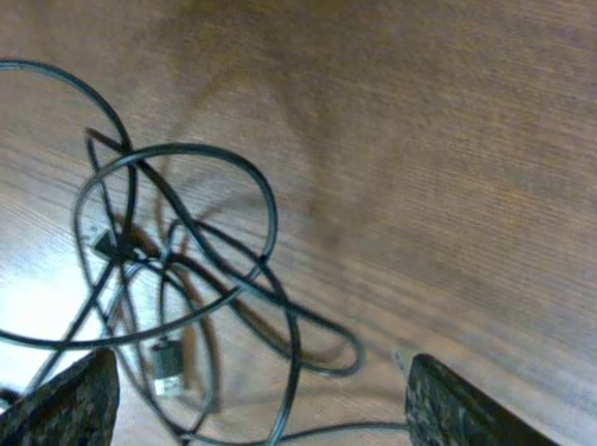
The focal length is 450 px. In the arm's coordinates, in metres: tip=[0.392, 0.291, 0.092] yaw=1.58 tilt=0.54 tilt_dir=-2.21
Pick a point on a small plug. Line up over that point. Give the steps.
Small plug: pixel (166, 349)
Spot straight below the gripper: (373, 270)
Offset right in the image ≈ -0.103 m
Offset up in the image ≈ -0.052 m
Image right, in the arm's axes = (cos(yaw), sin(yaw)) = (cos(1.58), sin(1.58)) = (-0.009, 1.000)
Image up, in the arm's axes = (-sin(yaw), cos(yaw)) = (-1.000, -0.009)
Move = offset right × image right + offset up × image up = -0.103 × (-0.009, 1.000) + (-0.052) × (-1.000, -0.009) = (0.053, -0.103) m
Goal = tip + move = (0.392, 0.291) + (0.053, -0.103) = (0.445, 0.188) m
Length of the move = √(0.053² + (-0.103)²) = 0.116 m
Lined up already (within 0.02 m)? 0.116 ≥ 0.02, so no
